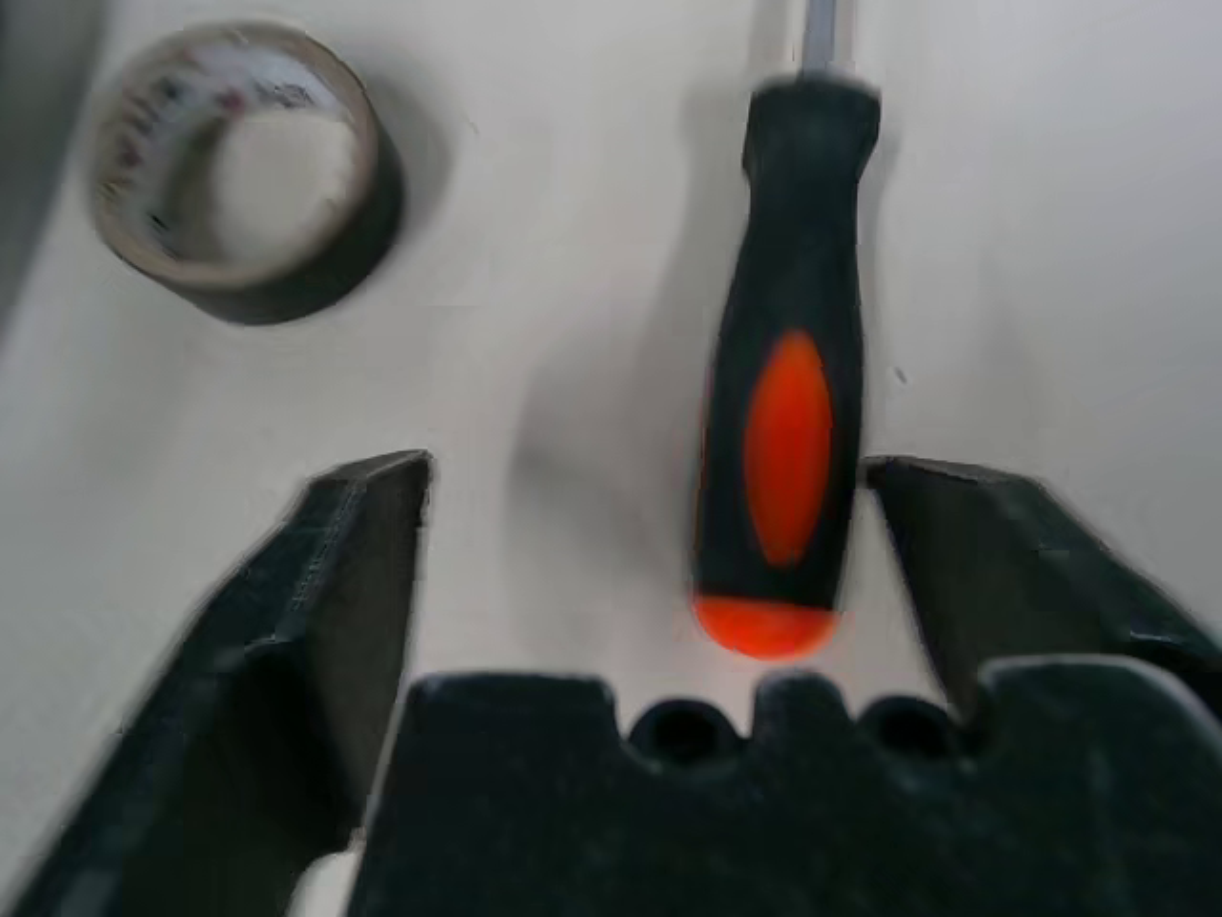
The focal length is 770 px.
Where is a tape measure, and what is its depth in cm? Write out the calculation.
Location: (210, 77)
Edge pixels: (117, 89), (387, 252)
Size in the image = √((387 - 117)² + (252 - 89)²) = 315 px
Real size ≈ 5.3 cm
Depth = focal length · real size / size in the image = 770 · 5.3 / 315 = 13.0 cm
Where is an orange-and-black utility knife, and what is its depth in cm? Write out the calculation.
Location: (783, 411)
Edge pixels: (720, 330), (862, 343)
Size in the image = √((862 - 720)² + (343 - 330)²) = 143 px
Real size ≈ 2.2 cm
Depth = focal length · real size / size in the image = 770 · 2.2 / 143 = 11.8 cm
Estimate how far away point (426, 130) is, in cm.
13.8
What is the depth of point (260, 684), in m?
0.060
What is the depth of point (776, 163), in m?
0.123
